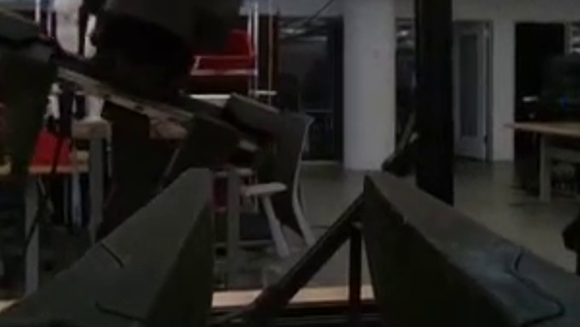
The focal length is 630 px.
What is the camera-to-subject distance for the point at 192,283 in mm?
82

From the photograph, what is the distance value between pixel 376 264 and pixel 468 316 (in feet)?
0.097

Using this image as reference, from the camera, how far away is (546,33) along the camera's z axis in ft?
16.087

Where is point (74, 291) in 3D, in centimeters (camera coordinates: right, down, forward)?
(-2.2, 1.3, 6.4)

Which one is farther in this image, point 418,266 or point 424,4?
point 424,4

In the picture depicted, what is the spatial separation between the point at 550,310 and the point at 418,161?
0.701 meters

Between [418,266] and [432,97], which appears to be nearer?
[418,266]

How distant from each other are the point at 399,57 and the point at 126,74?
15.412 feet

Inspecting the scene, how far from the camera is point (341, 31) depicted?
481.1 centimetres

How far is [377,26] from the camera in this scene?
4862mm

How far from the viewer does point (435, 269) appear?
81 millimetres

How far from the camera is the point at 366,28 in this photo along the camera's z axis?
4843 millimetres

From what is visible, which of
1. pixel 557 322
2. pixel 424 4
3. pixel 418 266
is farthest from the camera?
pixel 424 4

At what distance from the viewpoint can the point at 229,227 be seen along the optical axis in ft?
9.368

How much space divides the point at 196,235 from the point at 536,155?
4985 mm

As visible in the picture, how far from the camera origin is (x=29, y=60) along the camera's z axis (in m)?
0.322

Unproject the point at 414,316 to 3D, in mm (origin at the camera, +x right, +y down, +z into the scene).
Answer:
(17, 20, 88)

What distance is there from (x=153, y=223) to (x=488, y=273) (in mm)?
41

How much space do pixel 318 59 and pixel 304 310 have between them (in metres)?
4.081

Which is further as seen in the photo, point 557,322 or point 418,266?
point 418,266

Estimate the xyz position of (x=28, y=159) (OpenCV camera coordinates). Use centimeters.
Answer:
(-14.2, -0.2, 33.2)

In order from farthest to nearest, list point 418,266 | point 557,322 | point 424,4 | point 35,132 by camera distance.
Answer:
1. point 424,4
2. point 35,132
3. point 418,266
4. point 557,322

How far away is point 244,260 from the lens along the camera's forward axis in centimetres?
298.0
